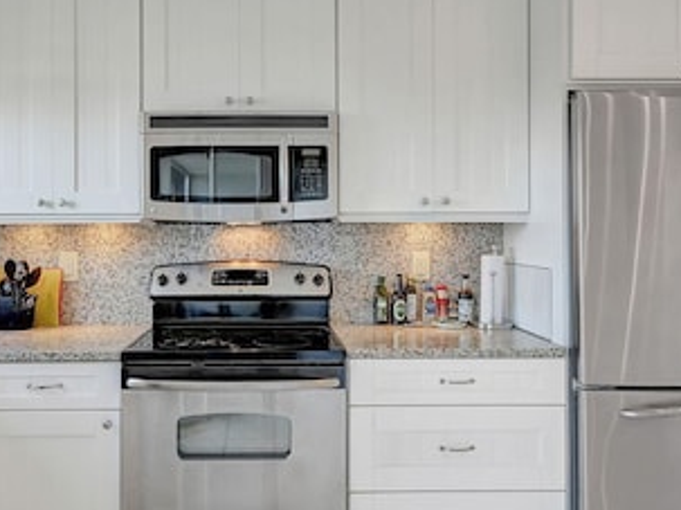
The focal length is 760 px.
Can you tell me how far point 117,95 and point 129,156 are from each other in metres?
0.24

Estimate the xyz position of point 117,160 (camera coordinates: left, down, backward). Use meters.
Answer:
(0.88, -0.37, -2.92)

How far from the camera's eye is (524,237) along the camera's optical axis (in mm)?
3161

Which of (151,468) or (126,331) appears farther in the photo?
(126,331)

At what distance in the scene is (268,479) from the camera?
2671mm

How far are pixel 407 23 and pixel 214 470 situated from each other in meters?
1.83

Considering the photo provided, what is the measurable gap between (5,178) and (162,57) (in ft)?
2.55

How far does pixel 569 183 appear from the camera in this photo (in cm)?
270

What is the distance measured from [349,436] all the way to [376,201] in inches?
35.6

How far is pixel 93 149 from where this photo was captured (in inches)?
114

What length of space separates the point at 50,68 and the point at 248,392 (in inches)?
57.6

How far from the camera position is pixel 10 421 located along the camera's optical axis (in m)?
2.62

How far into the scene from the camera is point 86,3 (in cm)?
285

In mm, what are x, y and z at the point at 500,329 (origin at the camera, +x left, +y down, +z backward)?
(-634, 291, -3173)

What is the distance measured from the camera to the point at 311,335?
310cm

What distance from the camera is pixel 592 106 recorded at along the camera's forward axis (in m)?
2.63

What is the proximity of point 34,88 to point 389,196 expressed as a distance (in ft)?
4.78

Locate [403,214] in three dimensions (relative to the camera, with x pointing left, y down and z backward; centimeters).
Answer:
(-24, -17, -305)

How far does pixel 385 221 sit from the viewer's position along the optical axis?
3.04 metres
